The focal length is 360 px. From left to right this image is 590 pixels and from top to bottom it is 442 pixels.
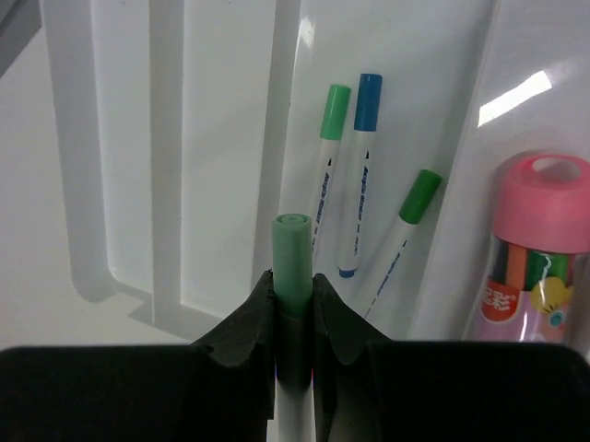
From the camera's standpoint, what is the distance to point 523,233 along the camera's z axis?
16.5cm

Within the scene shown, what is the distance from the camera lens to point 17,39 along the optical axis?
293 millimetres

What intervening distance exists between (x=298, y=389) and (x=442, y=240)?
13.3cm

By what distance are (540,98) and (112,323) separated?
379mm

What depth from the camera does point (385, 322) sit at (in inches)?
9.40

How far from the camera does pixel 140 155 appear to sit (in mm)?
275

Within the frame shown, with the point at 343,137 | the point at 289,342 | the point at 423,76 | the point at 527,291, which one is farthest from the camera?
the point at 343,137

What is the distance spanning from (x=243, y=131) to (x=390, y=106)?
95mm

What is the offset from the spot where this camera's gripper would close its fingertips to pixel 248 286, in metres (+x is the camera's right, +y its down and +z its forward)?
(-0.037, 0.024, 0.120)

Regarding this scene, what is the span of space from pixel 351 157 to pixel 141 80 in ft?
0.53

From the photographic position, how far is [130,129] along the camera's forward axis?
0.890 feet

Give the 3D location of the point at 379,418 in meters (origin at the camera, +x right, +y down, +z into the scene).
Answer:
(0.008, 0.020, 0.037)

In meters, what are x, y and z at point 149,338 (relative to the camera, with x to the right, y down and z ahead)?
(-0.141, 0.105, 0.335)

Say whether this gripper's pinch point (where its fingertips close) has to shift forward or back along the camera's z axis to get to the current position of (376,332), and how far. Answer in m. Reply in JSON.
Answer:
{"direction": "back", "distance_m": 0.066}

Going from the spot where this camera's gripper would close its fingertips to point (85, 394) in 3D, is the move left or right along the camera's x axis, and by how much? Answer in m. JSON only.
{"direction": "left", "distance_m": 0.016}

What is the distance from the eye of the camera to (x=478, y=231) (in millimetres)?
203

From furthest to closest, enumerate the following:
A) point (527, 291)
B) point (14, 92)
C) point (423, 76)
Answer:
point (14, 92) > point (423, 76) > point (527, 291)

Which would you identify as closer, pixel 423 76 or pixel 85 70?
pixel 423 76

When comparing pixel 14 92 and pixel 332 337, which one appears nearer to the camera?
pixel 332 337

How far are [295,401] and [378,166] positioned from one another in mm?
139

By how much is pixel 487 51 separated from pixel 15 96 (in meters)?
0.36

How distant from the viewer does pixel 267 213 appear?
247 mm

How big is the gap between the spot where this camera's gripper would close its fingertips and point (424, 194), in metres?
0.10

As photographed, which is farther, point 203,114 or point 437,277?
point 203,114

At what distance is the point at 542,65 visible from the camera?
0.17m

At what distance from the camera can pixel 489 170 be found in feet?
0.63

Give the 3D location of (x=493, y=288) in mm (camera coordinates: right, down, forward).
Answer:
(97, 32, 182)
